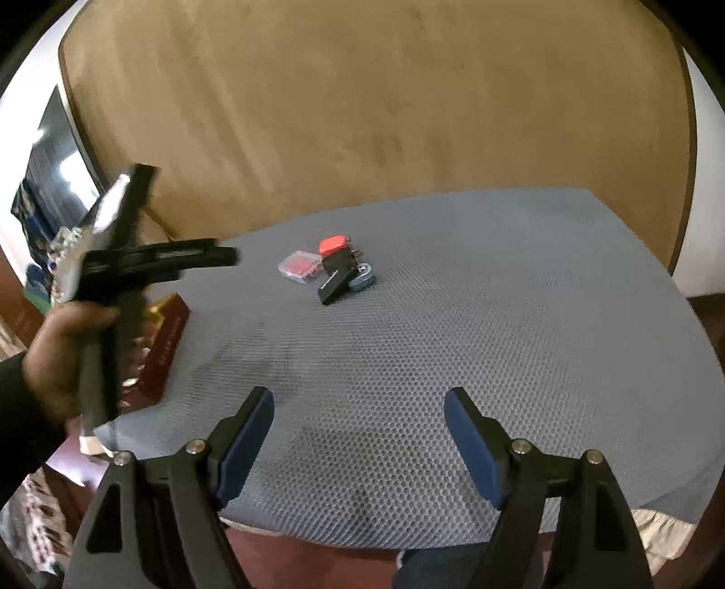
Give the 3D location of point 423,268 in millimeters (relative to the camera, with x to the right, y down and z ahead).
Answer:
(93, -57, 378)

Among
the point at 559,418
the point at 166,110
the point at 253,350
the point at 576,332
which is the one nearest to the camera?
the point at 559,418

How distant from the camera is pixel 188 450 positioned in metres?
0.066

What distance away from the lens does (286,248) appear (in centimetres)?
54.6

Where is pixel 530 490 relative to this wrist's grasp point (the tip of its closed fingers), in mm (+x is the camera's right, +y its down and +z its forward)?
(45, 11, -78)

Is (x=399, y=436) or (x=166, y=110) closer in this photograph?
(x=399, y=436)

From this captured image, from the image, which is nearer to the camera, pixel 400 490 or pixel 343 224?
pixel 400 490

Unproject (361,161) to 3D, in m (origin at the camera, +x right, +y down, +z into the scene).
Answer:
(0.011, -0.318, 0.540)

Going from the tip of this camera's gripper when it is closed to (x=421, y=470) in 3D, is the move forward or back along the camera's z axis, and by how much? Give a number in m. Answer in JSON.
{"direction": "forward", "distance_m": 0.063}

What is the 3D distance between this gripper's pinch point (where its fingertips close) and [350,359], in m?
0.170

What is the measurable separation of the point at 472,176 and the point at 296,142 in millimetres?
391

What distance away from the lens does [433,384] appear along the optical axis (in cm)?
24.9

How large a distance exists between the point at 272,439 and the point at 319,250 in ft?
0.999

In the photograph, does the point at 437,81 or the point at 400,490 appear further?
the point at 437,81

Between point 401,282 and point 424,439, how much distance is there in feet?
0.706

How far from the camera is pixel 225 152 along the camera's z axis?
0.542 m

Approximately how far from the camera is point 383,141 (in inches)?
19.65

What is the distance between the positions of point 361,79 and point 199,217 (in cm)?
57.7

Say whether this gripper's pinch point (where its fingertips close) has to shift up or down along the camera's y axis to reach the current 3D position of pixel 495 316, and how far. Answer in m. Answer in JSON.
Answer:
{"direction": "up", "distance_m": 0.028}

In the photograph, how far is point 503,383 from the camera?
224 millimetres

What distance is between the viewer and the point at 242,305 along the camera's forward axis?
44.1cm

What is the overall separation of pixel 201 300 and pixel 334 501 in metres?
0.469

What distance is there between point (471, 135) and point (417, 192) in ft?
0.597

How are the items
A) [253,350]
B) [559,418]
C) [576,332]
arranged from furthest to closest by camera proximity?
1. [253,350]
2. [576,332]
3. [559,418]

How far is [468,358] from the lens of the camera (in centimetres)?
25.7

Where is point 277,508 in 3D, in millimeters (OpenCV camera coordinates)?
(-70, 176, 194)

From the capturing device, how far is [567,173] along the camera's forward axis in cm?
43.9
